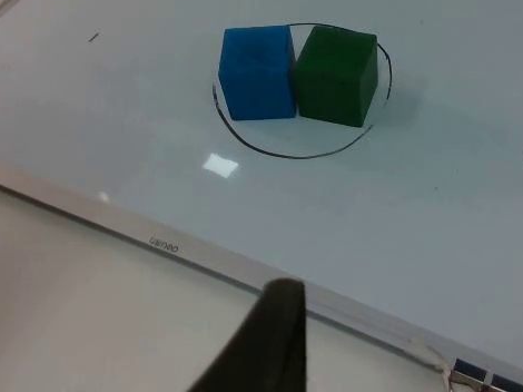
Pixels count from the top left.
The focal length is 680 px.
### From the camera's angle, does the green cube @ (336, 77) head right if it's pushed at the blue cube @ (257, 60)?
no

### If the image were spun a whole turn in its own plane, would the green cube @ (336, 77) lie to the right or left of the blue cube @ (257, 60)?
right

